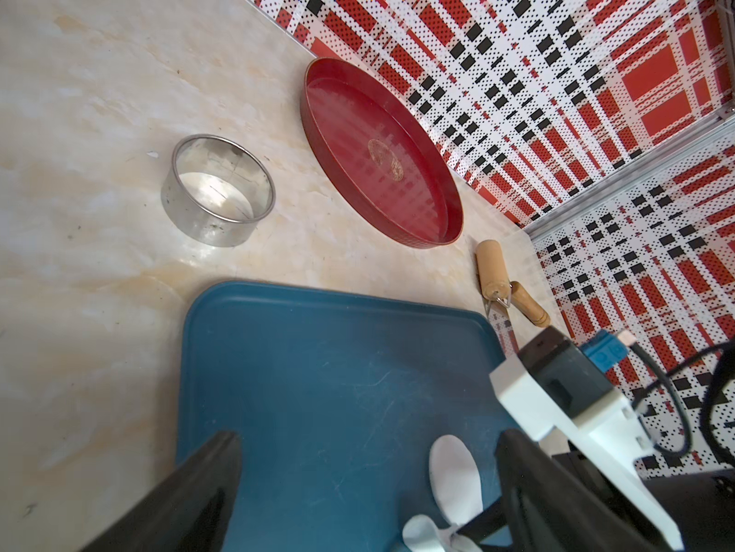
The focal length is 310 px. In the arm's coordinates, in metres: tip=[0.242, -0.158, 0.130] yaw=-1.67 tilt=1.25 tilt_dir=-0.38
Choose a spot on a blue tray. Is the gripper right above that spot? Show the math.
Blue tray: pixel (340, 378)
Going straight down, the gripper lands at: (227, 485)
Error right in the picture ≈ 0.066 m
Error up in the picture ≈ 0.069 m
Picture right, in the arm's axes = (cos(yaw), sin(yaw)) = (cos(-1.67), sin(-1.67)) = (-0.099, -0.995)
Picture up, in the arm's axes = (-sin(yaw), cos(yaw)) = (0.995, -0.099)
Move = error right · picture right + error up · picture up = 0.066 · (-0.099, -0.995) + 0.069 · (0.995, -0.099) = (0.062, -0.073) m
Target = tip + move = (0.242, -0.158) + (0.062, -0.073) = (0.304, -0.231) m
Length of the move = √(0.062² + (-0.073)²) = 0.096 m
Lined up (within 0.02 m)? 0.096 ≥ 0.02, so no
